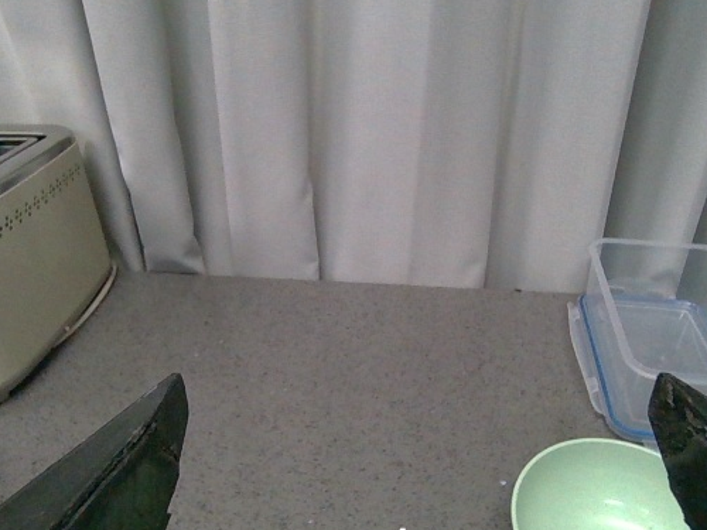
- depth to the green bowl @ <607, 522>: 37.8 centimetres
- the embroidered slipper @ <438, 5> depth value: embroidered slipper not visible
